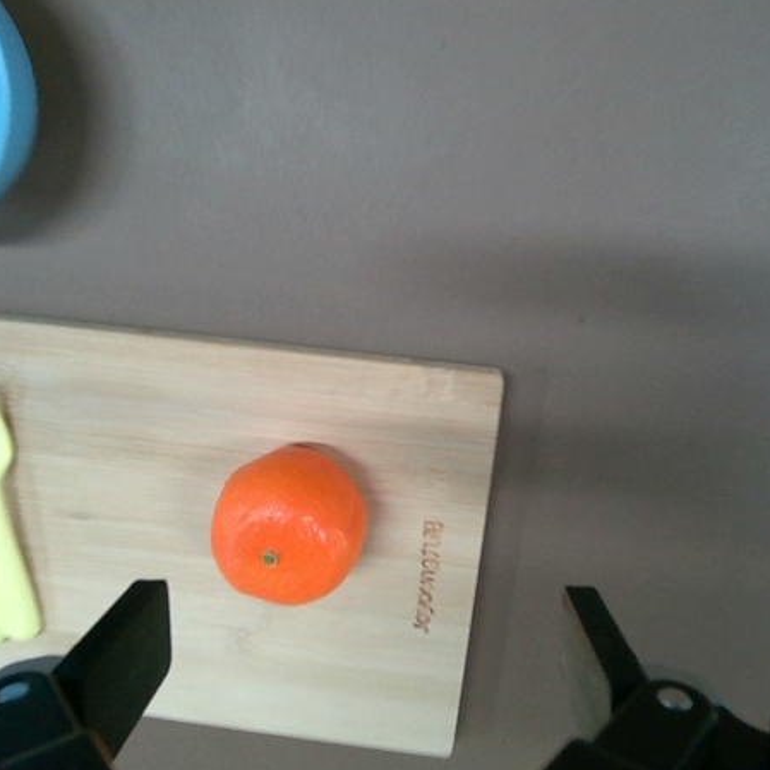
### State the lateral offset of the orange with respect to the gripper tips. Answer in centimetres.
5 centimetres to the left

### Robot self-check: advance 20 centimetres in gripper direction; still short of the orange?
no

